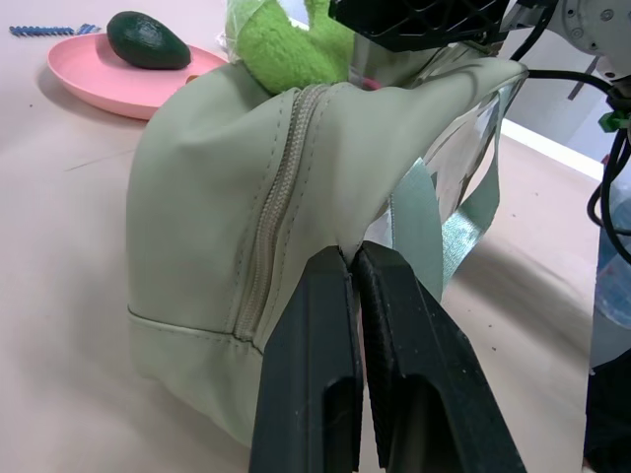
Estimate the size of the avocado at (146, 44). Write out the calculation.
True size ≈ 5.8 cm
Edges: (132, 65), (162, 24)
Apparent size = √((162 − 132)² + (65 − 24)²) = 51 px
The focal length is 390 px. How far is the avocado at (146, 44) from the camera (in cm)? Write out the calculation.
Distance = focal length × true size / apparent size = 390 × 5.8 / 51 = 44.4 cm
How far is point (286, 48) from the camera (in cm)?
14.1
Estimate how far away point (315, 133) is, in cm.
11.6
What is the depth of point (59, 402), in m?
0.174
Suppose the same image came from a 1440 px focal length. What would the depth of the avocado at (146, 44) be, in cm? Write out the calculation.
Distance = focal length × true size / apparent size = 1440 × 5.8 / 51 = 163.8 cm
